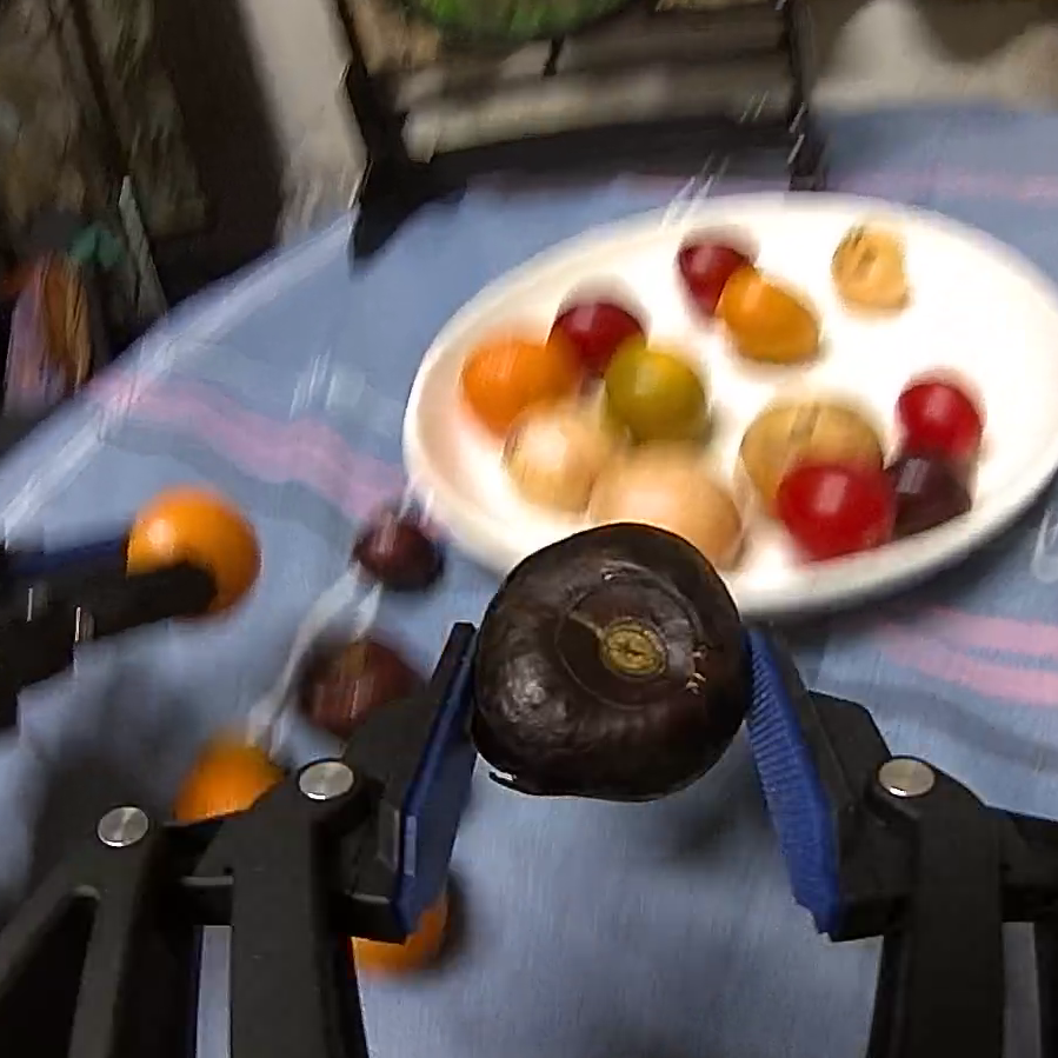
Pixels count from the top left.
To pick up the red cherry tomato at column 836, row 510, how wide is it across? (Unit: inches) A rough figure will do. 1 inch
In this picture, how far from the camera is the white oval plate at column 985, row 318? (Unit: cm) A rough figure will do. 27 centimetres
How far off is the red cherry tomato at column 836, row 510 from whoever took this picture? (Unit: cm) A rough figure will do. 17 centimetres
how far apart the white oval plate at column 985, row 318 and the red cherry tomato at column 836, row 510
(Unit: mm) 154 millimetres
